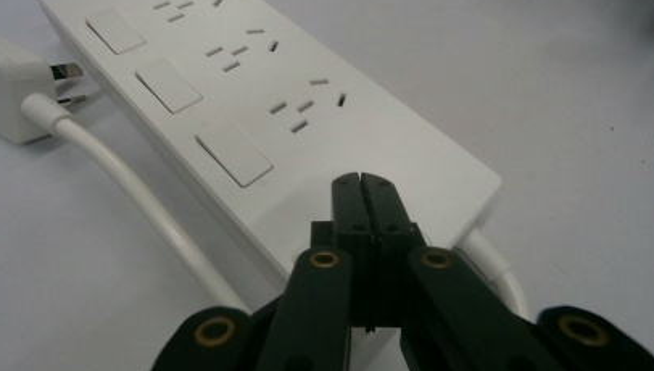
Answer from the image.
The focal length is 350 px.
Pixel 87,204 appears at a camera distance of 14 cm.
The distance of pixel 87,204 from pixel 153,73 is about 6 cm.
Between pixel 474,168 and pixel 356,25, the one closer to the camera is pixel 474,168.
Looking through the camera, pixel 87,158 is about 15 cm away.
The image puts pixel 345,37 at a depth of 21 cm.
